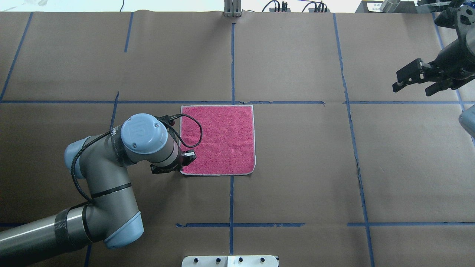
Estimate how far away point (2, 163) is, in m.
0.809
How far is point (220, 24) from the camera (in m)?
1.019
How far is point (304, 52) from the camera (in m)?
0.972
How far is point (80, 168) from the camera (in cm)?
48.9
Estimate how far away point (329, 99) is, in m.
0.905
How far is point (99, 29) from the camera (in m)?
1.001
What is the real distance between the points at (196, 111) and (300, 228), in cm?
49.5
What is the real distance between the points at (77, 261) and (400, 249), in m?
0.903
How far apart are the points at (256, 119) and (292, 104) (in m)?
0.139
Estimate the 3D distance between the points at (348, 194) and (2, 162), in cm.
107.7
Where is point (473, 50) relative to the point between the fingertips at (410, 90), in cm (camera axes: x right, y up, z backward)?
0.0, 4.5, 17.0
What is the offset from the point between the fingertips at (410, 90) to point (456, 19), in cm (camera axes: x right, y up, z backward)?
0.0, 11.5, 13.4
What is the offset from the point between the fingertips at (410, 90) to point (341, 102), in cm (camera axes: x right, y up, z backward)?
-6.5, 0.1, -26.3
